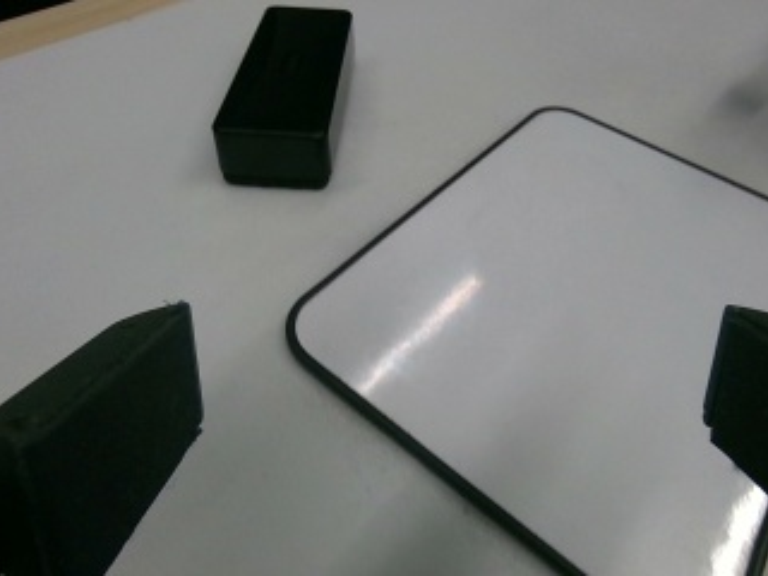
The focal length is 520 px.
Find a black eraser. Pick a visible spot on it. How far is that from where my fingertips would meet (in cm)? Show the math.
Where the fingertips would meet: pixel (450, 322), depth ≈ 11.4 cm
Black eraser: pixel (277, 126), depth ≈ 22.2 cm
Forward = object depth - fingertip depth = 22.2 - 11.4 = 10.8 cm
Right of the fingertips ≈ -6.5 cm
Down from the fingertips ≈ -7.7 cm
Total distance = √(forward² + right² + down²) = √(10.8² + (-6.5)² + (-7.7)²) = 14.8 cm
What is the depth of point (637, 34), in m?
0.35
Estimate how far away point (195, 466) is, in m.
0.16
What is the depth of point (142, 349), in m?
0.07
